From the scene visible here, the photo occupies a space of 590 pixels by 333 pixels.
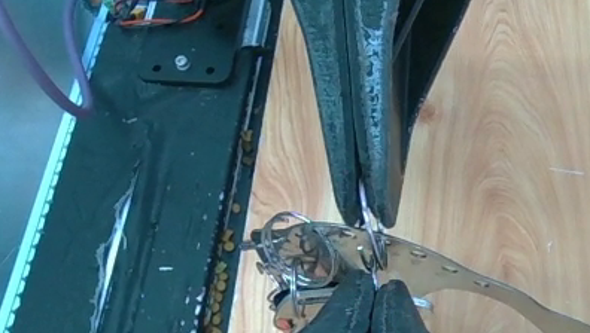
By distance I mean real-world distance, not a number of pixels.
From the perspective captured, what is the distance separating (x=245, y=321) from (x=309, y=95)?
16.9cm

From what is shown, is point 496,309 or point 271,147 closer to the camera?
point 496,309

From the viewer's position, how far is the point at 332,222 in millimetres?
422

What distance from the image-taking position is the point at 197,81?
19.09 inches

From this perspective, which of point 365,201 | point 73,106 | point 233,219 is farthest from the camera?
point 233,219

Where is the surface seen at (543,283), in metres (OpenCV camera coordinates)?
(0.154, 0.072, 0.376)

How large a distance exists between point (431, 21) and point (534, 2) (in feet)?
1.153

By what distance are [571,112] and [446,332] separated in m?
0.180

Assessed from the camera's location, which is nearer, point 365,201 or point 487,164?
point 365,201

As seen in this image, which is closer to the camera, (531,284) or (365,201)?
(365,201)

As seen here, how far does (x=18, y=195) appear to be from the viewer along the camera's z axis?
47.3 centimetres

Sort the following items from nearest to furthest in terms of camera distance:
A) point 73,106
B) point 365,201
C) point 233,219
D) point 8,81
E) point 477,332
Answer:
point 365,201 → point 477,332 → point 73,106 → point 233,219 → point 8,81

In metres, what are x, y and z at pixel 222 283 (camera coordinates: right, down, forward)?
(-0.045, 0.076, 0.420)

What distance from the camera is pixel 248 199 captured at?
44.4cm

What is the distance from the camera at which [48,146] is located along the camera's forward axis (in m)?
0.488

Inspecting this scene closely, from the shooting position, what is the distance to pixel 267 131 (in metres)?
0.465

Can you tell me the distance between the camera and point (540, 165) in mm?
411

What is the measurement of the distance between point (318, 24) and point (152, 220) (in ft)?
1.100

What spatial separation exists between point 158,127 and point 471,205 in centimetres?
22.7

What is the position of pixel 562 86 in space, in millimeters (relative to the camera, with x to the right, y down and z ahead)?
(190, -58, 436)

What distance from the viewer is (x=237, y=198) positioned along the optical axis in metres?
0.446

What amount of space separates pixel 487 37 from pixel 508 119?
0.072m

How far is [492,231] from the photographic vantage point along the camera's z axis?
15.66 inches
